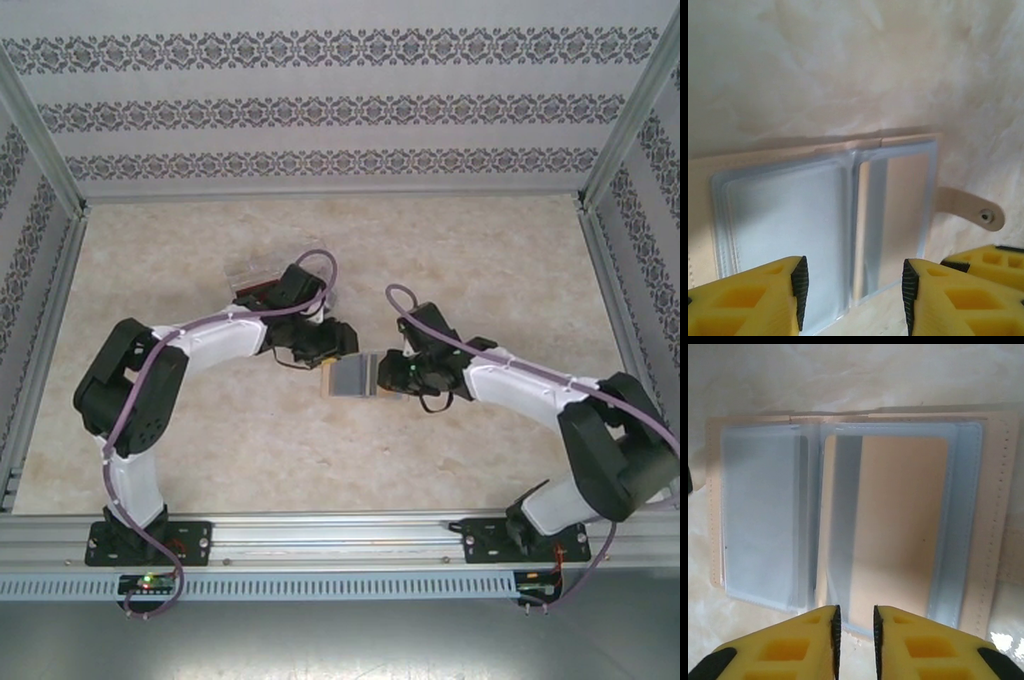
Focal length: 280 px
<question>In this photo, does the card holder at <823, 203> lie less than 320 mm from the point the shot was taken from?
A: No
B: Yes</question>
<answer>B</answer>
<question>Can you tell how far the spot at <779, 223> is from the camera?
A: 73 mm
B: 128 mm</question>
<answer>B</answer>
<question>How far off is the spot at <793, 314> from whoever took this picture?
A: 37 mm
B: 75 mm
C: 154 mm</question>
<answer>B</answer>
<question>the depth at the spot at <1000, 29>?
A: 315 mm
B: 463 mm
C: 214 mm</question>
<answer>C</answer>
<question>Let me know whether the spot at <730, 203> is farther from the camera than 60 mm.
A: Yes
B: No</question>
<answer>A</answer>
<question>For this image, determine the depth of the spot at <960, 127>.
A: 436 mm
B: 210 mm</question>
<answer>B</answer>
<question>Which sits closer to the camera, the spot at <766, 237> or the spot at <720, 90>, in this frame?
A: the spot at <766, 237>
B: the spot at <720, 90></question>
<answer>B</answer>
